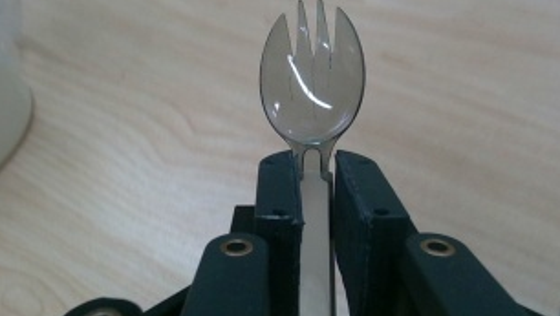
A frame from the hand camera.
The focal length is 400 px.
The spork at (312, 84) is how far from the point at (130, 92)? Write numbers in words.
twenty centimetres

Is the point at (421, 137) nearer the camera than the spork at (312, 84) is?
no

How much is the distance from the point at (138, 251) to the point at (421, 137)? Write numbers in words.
sixteen centimetres

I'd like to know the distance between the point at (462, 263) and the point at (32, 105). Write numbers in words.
twenty-eight centimetres

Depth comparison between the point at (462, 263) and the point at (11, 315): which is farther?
the point at (11, 315)

